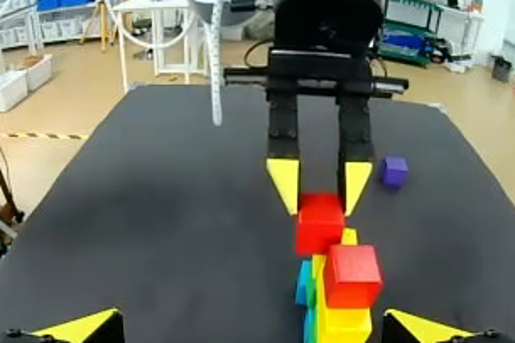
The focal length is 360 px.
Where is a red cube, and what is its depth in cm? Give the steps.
Location: (350, 274)
Edge pixels: (353, 245), (353, 308)
Size in the image = 308 - 245 = 63 px
Actual size: about 3.9 cm
Distance = focal length * actual size / size in the image = 360 * 3.9 / 63 = 22.3 cm
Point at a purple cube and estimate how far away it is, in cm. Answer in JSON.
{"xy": [395, 168], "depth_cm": 46.7}
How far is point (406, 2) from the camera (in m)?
3.590
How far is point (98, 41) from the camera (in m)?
3.849
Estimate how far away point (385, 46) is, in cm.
377.4
